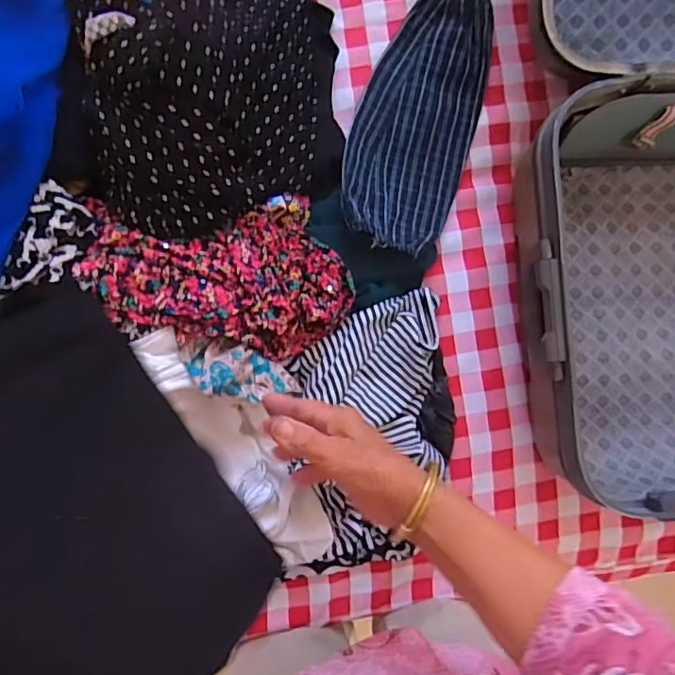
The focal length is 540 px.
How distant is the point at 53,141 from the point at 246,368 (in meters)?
0.30

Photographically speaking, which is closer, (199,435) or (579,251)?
(199,435)

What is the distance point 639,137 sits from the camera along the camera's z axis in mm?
608

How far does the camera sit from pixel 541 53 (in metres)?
0.59

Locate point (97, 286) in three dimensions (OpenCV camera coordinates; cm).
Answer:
(-23.4, -5.0, 52.7)

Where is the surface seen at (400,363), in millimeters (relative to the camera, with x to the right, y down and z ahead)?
(70, 29, 604)

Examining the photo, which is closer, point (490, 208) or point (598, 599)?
point (598, 599)

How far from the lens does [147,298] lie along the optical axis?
1.762 ft

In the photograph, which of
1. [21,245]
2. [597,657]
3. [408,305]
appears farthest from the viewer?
[408,305]

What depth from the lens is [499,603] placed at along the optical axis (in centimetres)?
33.9

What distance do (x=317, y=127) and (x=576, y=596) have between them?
50.4 centimetres

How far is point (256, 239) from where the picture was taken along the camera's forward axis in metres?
0.58

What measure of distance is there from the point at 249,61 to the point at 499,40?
0.32 m

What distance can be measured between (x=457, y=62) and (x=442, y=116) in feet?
0.21

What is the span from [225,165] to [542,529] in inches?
21.76

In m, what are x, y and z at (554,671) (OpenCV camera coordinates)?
(0.122, 0.188, 0.312)

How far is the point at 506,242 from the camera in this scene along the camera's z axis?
2.168ft

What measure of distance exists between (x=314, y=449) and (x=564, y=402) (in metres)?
0.29

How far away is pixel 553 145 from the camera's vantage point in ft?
1.75

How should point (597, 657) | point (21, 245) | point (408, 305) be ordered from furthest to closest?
point (408, 305)
point (21, 245)
point (597, 657)

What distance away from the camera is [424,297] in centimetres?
62.3

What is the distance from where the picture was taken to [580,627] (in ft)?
1.02

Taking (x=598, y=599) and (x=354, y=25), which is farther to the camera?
(x=354, y=25)
